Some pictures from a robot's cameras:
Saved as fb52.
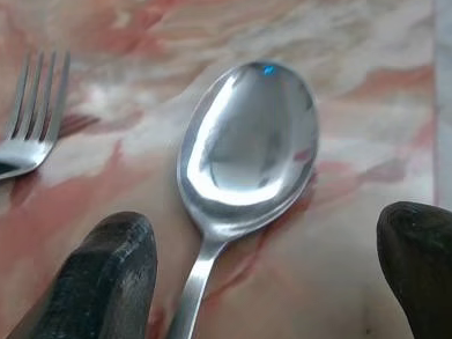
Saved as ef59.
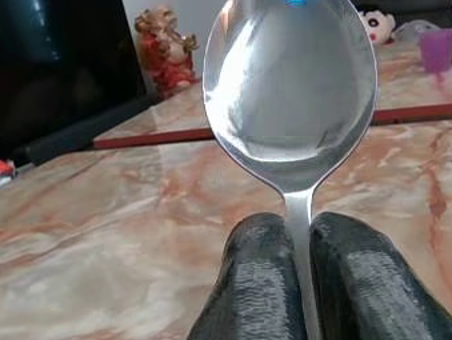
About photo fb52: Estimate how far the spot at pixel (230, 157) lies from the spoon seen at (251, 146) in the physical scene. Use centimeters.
~0.6 centimeters
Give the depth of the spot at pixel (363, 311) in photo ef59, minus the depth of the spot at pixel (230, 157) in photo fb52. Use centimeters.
-6.4 centimeters
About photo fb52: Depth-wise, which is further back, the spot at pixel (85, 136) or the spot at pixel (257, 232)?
the spot at pixel (85, 136)
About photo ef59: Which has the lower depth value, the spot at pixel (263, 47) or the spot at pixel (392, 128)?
the spot at pixel (263, 47)
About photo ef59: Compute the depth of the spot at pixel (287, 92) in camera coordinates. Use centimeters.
~12.2 centimeters
